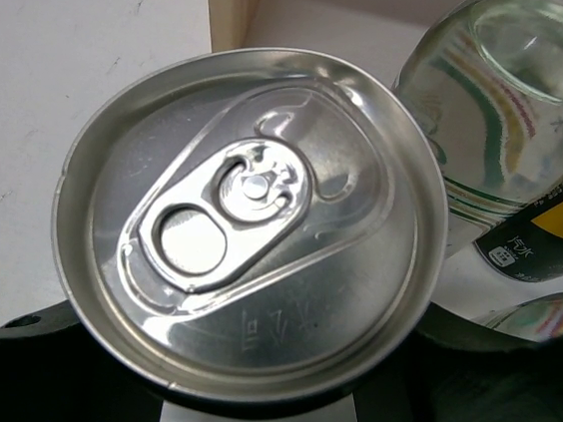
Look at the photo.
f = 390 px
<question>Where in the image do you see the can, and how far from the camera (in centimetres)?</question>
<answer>x=249, y=229, 7.9 cm</answer>
